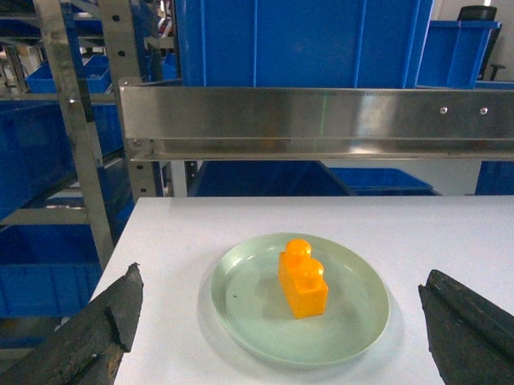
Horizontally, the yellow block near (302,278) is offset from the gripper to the right.
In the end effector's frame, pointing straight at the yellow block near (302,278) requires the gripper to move down.
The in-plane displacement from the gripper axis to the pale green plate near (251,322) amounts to 0.3in to the left and 7.6in down.
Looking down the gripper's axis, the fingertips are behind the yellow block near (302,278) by 6.9in.
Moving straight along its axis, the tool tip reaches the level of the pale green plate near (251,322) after 6.4in.
